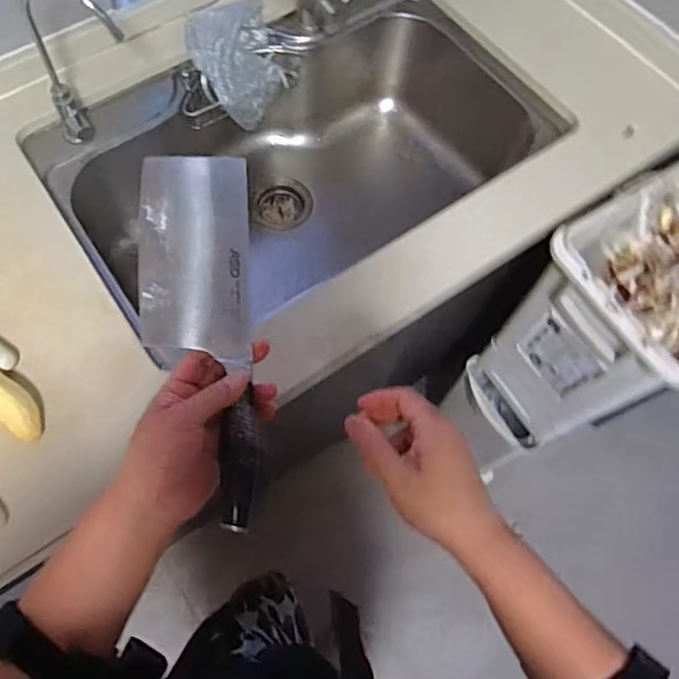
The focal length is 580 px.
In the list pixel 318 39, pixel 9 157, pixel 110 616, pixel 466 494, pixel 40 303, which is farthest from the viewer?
pixel 318 39

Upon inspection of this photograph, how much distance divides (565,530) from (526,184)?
3.188ft

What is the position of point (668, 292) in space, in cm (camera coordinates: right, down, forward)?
(41.2, -6.0, 78.1)

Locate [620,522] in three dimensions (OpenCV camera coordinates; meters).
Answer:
(0.647, 0.425, 1.442)

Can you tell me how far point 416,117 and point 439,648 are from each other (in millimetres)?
1021

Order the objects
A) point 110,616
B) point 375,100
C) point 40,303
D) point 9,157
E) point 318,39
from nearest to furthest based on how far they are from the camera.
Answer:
1. point 110,616
2. point 40,303
3. point 9,157
4. point 318,39
5. point 375,100

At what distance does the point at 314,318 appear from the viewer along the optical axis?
0.686 metres

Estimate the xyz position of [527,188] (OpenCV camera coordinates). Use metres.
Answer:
(0.244, -0.199, 0.788)

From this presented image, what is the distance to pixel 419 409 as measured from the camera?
43.9 cm

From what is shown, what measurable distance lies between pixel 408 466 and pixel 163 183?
0.962 feet

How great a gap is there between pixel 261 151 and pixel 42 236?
454 millimetres

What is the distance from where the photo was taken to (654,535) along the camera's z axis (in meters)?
1.416

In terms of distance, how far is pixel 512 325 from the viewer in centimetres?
96.7

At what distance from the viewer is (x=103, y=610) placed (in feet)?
1.198

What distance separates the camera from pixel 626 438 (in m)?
1.458

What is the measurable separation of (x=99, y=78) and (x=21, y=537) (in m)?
0.628

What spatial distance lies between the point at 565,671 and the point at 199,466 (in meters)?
0.262

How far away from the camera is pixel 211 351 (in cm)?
45.0

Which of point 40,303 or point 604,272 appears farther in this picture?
point 604,272

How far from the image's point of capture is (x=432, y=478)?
41.6 centimetres

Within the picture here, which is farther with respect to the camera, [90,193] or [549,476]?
[549,476]

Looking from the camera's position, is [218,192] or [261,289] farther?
[261,289]

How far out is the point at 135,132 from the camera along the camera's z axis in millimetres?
823
